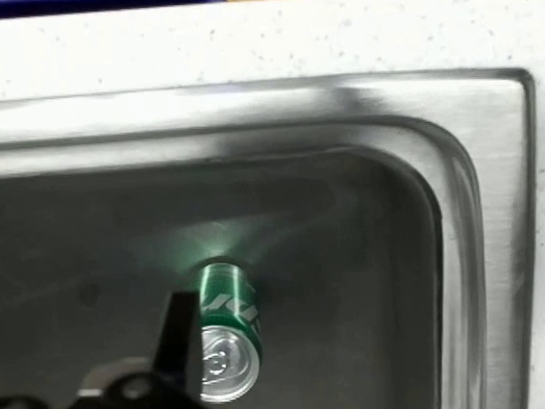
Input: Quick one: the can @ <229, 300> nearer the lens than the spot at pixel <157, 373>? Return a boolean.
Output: False
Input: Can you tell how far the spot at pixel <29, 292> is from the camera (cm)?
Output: 51.3 cm
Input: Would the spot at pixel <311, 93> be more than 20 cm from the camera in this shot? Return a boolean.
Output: True
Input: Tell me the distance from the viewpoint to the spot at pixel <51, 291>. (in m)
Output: 0.515 m
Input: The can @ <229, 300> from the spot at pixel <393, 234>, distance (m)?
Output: 0.119 m
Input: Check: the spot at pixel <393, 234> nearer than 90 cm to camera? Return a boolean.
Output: True
